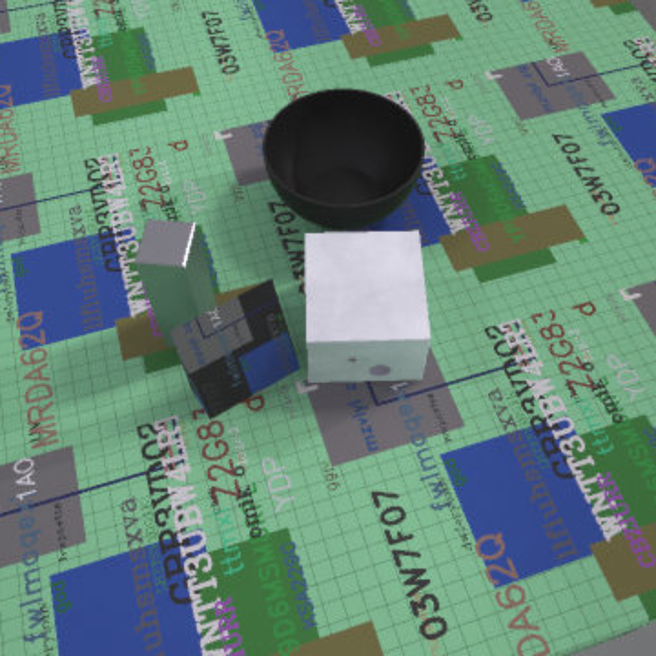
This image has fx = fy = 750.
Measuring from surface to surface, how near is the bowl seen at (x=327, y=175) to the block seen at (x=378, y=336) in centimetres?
1.5
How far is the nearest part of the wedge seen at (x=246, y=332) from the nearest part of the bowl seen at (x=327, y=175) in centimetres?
6.5
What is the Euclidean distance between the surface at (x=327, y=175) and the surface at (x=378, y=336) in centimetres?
15.8
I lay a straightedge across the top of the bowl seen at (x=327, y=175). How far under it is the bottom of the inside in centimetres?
4.6
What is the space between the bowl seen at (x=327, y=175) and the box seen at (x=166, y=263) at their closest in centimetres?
6.6
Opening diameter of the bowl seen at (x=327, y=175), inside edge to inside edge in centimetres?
9.5
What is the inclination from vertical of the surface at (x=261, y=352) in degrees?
20
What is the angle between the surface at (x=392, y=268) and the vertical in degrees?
90
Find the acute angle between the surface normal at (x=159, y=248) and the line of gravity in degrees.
0
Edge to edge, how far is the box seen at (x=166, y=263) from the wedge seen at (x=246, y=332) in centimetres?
1.6
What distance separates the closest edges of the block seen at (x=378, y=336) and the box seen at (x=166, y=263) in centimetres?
5.4
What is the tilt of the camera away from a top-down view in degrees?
31
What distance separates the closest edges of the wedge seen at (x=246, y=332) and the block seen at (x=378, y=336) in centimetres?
0.5
